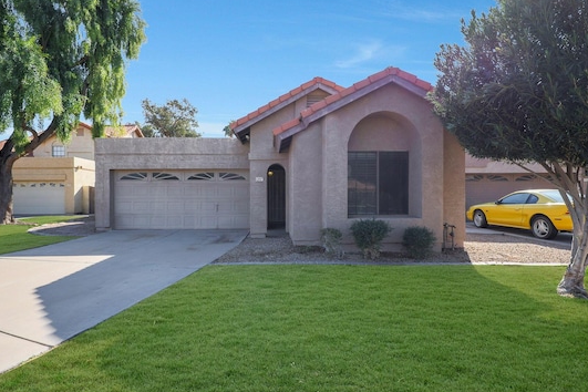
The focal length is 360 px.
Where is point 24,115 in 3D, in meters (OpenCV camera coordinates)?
(-11.79, -3.51, 15.58)

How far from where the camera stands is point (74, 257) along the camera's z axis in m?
9.06

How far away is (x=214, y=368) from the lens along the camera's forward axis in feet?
11.3

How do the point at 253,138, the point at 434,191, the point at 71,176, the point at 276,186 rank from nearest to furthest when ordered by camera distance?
the point at 434,191 → the point at 253,138 → the point at 276,186 → the point at 71,176

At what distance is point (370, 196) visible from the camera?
32.6ft

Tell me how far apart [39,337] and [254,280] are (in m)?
3.32

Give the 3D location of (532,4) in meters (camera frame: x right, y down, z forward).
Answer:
(3.36, -2.70, 5.28)

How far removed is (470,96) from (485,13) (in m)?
1.43

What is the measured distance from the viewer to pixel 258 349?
384cm

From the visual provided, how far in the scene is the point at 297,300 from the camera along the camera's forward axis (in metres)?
5.48

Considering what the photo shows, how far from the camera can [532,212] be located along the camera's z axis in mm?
12716

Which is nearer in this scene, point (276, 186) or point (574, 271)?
point (574, 271)

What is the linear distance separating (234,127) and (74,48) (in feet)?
32.9

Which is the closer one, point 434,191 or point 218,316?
point 218,316

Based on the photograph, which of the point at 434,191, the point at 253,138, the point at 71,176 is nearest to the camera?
the point at 434,191

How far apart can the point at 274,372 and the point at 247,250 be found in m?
6.63

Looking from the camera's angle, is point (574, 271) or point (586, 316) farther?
point (574, 271)

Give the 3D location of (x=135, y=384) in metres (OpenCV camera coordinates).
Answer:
(-1.40, 1.67, 3.16)

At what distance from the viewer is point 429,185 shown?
30.2 ft

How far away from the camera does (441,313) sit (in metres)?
4.99

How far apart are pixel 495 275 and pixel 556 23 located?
445 centimetres

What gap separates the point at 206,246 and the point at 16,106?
11.1 metres

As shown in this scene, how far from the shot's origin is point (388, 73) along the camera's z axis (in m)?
9.06
